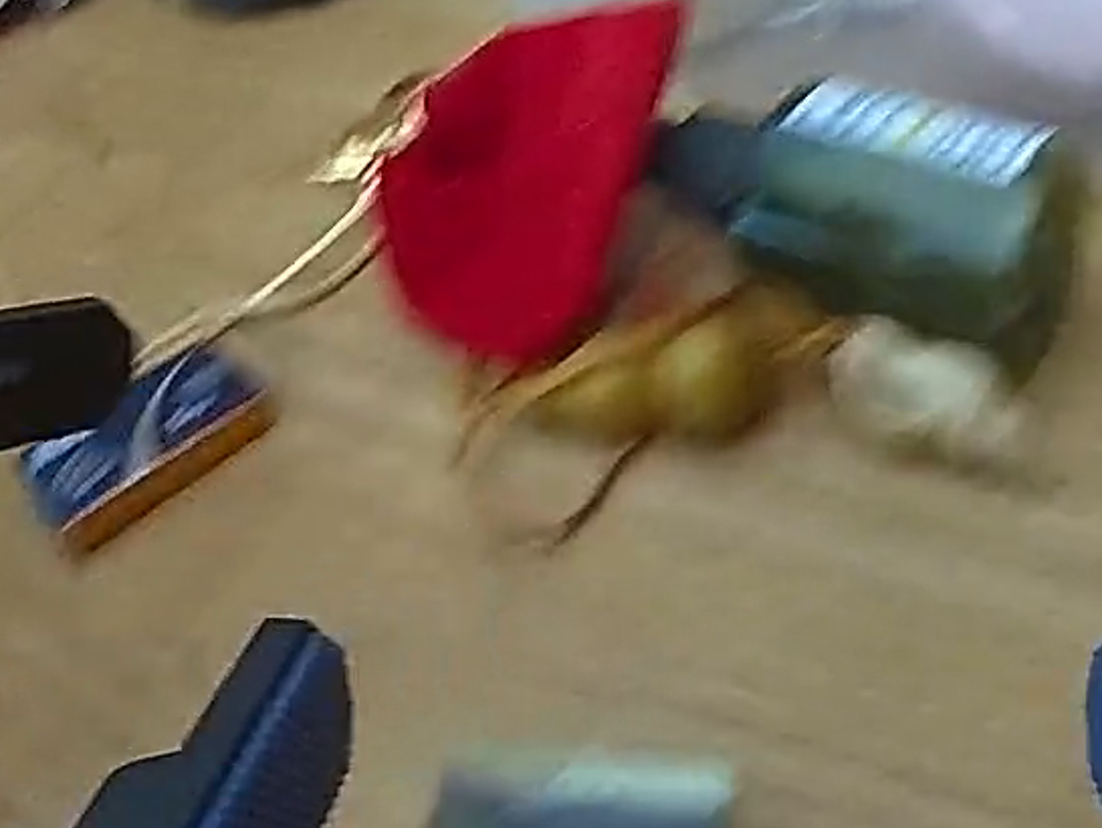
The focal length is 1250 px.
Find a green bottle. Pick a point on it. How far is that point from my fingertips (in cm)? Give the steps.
Where the fingertips would meet: at (722, 676), depth ≈ 12.9 cm
Green bottle: at (927, 215), depth ≈ 19.6 cm
Forward = object depth - fingertip depth = 19.6 - 12.9 = 6.7 cm
Right of the fingertips ≈ 3.3 cm
Down from the fingertips ≈ -5.5 cm
Straight-line distance = √(forward² + right² + down²) = √(6.7² + 3.3² + (-5.5)²) = 9.3 cm
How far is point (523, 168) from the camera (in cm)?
24.1
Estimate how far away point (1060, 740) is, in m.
0.158
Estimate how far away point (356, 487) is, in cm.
20.8
